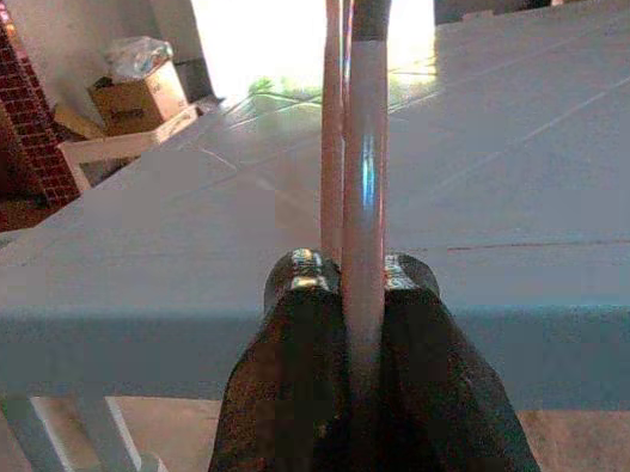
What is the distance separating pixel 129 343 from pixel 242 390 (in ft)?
0.408

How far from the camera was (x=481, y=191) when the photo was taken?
0.679 feet

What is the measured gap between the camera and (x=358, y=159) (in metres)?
0.076

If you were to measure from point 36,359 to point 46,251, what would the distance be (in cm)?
8.2

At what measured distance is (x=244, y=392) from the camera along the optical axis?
62 mm

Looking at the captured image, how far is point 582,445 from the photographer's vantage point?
0.863m

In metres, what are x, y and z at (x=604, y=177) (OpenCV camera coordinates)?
(0.120, -0.024, 0.199)

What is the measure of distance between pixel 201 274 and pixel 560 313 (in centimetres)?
12.4

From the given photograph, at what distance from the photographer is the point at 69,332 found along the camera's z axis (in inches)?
6.92

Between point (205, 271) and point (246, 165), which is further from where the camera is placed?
point (246, 165)

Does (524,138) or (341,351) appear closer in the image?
(341,351)

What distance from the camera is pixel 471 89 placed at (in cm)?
39.2

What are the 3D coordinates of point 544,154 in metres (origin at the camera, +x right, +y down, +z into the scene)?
(0.110, -0.039, 0.233)

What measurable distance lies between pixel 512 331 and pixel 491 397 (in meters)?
0.085

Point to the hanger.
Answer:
[361, 140]

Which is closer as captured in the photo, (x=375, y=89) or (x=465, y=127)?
(x=375, y=89)

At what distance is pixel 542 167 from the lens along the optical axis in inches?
8.60

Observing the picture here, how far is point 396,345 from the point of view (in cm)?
6.5
